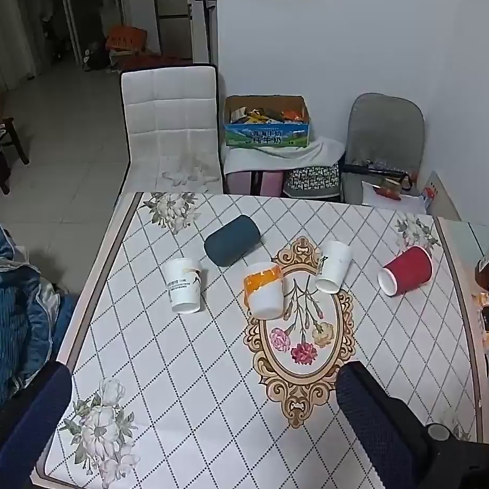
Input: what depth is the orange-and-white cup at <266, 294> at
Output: Approximately 564 millimeters.
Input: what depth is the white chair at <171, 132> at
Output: Approximately 1293 millimeters.
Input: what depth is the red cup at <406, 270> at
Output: Approximately 571 millimeters.
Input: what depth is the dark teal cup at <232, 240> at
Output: Approximately 647 millimeters.
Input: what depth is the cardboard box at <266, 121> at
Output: Approximately 1202 millimeters.
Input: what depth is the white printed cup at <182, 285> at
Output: Approximately 586 millimeters.
